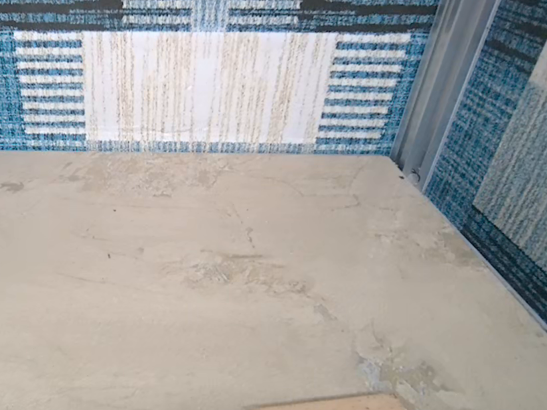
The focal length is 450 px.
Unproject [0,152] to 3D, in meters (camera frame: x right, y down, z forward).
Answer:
(-0.273, -0.051, 0.400)

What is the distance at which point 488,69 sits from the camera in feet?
1.596

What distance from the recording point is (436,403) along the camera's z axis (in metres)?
0.279

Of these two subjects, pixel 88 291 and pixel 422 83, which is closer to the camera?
pixel 88 291

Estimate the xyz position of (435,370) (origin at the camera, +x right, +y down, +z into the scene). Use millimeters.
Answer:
(84, 88, 297)

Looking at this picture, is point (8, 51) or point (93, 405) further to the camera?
point (8, 51)

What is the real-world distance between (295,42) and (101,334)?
1.115ft

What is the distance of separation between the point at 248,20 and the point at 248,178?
0.148 meters

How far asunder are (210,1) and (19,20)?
0.189 meters

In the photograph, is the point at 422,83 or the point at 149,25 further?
the point at 422,83

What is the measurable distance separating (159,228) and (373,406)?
186 mm

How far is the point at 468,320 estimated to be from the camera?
339 mm

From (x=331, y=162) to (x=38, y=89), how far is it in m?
0.311

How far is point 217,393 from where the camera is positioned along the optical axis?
0.246 metres

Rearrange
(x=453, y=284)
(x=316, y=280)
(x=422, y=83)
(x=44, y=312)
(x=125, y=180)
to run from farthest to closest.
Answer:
(x=422, y=83) → (x=125, y=180) → (x=453, y=284) → (x=316, y=280) → (x=44, y=312)

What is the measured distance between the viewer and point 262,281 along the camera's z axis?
32.7cm

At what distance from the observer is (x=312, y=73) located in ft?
1.642

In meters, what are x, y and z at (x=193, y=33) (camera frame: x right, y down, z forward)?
(-0.081, -0.161, 0.448)

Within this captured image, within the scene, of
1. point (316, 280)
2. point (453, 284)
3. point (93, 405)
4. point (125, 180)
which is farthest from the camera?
point (125, 180)

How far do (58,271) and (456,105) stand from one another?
0.414 meters

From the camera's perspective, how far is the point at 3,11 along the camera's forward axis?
0.384 metres

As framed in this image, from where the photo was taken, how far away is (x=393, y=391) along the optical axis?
0.911 ft

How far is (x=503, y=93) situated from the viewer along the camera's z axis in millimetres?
470
